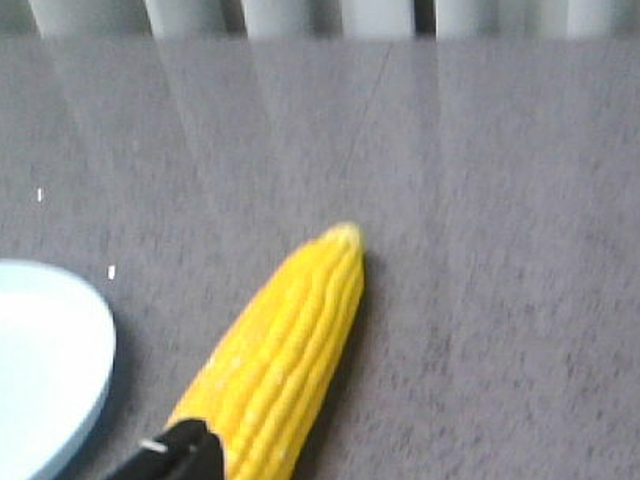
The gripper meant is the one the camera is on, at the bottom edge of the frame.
Question: Tell me if the tool tip is pointed at the corn near <258, 392> with no more than 5cm of miss.
A. Yes
B. No
Answer: B

Question: If the end effector travels 51cm straight along where it's pointed, does it stop short of the plate near <27, 338>?
A. Yes
B. No
Answer: B

Question: If you want to line up with the plate near <27, 338>, is it a left or a right move?
A. right
B. left
Answer: B

Question: depth of the corn near <258, 392>
A. 29.7cm
B. 45.8cm
Answer: A

